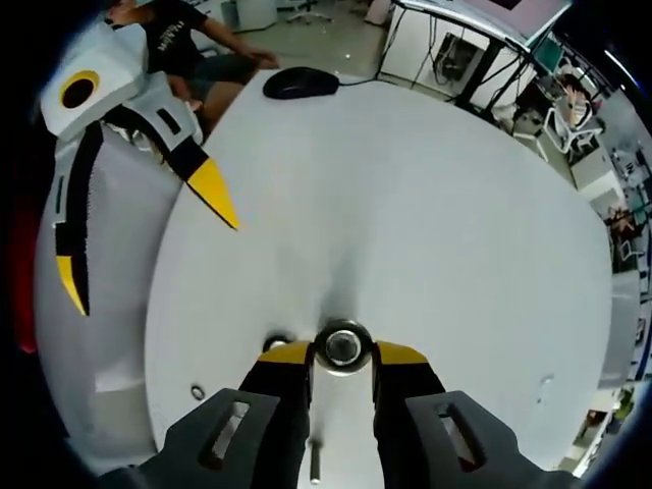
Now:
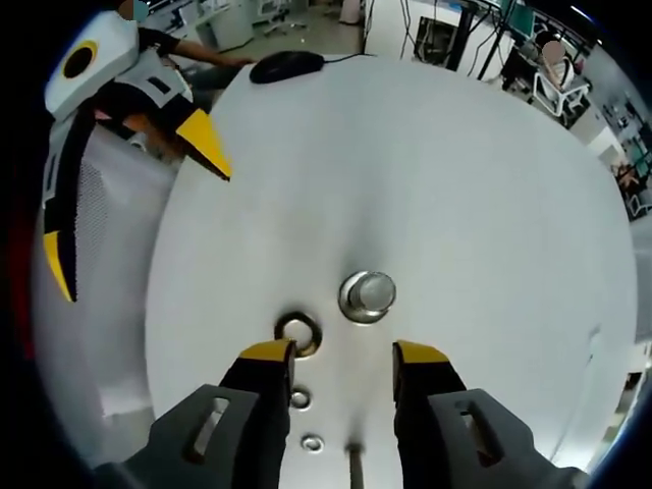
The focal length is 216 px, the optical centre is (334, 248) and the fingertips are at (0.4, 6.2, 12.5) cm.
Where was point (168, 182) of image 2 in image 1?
[173, 192]
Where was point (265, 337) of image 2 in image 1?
[254, 352]
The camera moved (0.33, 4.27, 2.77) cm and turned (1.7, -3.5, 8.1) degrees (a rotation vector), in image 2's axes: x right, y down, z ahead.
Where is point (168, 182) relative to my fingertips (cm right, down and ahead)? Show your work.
Same point in image 1: (173, 192)
Lens distortion: too large to triangulate
Depth: about 19.5 cm
Right of the camera: about -20.0 cm
Down from the camera: about -8.0 cm
Offset = (right, down, depth) - fingertips = (-20.0, -8.0, 19.5) - (0.4, 6.2, 12.5) = (-20.4, -14.2, 7.0) cm
Between the fingers? no
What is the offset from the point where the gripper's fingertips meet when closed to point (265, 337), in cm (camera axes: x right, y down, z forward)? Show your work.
Same point in image 1: (254, 352)
Lens distortion: too large to triangulate
Depth: about 14.8 cm
Right of the camera: about -5.2 cm
Down from the camera: about 6.7 cm
Offset = (right, down, depth) - fingertips = (-5.2, 6.7, 14.8) - (0.4, 6.2, 12.5) = (-5.6, 0.5, 2.3) cm
Between the fingers? no
